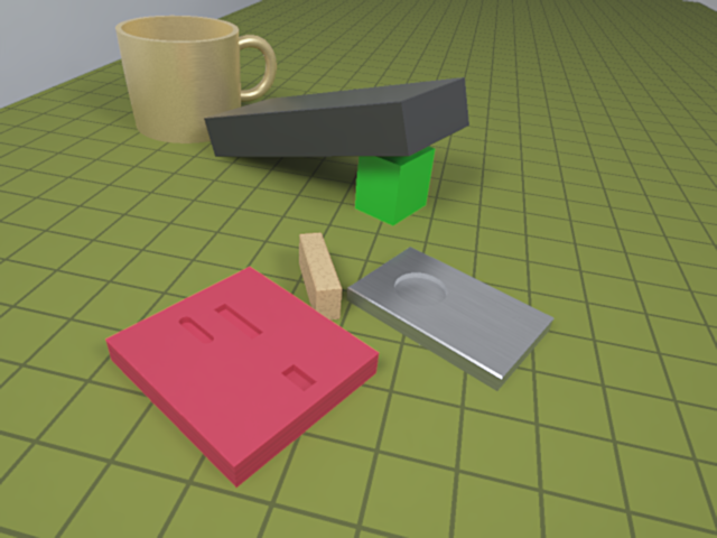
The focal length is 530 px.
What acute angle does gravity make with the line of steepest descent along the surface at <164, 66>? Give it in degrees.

1

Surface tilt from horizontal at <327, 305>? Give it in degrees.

90

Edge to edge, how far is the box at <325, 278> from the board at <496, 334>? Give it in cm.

0.7

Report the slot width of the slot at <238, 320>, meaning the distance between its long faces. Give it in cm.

0.7

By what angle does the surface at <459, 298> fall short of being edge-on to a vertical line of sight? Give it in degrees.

90

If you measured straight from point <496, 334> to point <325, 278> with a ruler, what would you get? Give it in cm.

8.9

